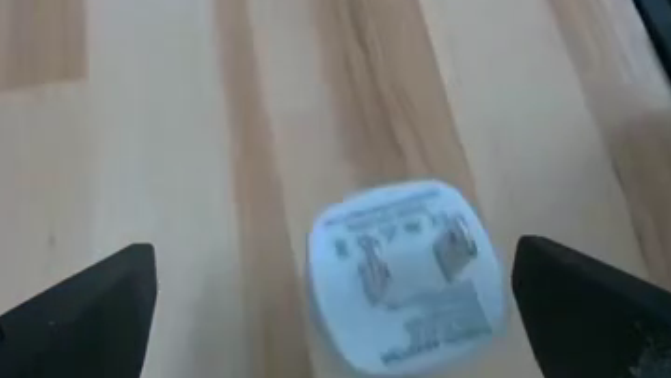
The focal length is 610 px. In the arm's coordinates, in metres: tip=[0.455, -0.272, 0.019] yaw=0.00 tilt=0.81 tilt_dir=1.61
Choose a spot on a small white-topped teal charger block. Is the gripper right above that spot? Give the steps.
Small white-topped teal charger block: at (405, 274)
Going straight down, the gripper lands at: (343, 261)
Error right in the picture ≈ 0.009 m
Error up in the picture ≈ -0.006 m
Picture right, in the arm's axes = (cos(yaw), sin(yaw)) = (cos(0.00), sin(0.00)) = (1.000, 0.000)
Picture up, in the arm's axes = (-sin(yaw), cos(yaw)) = (0.000, 1.000)
Move = error right × picture right + error up × picture up = 0.009 × (1.000, 0.000) + (-0.006) × (0.000, 1.000) = (0.009, -0.006) m
New position = tip + move = (0.455, -0.272) + (0.009, -0.006) = (0.464, -0.278) m
Distance to move = √(0.009² + (-0.006)²) = 0.011 m
Lined up (within 0.02 m)? 0.011 < 0.02, so yes
